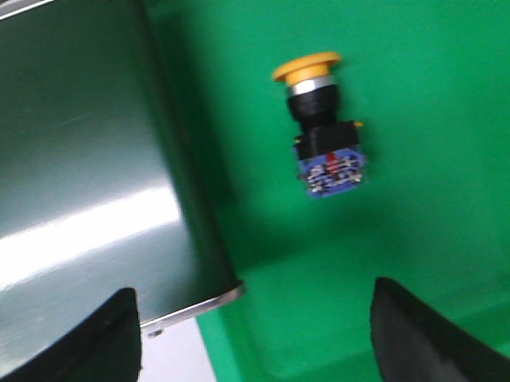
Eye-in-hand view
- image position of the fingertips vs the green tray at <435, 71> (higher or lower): lower
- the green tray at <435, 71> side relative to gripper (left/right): right
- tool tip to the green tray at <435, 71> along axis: 17.2cm
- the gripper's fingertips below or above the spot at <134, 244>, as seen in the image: below
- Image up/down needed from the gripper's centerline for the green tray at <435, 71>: up
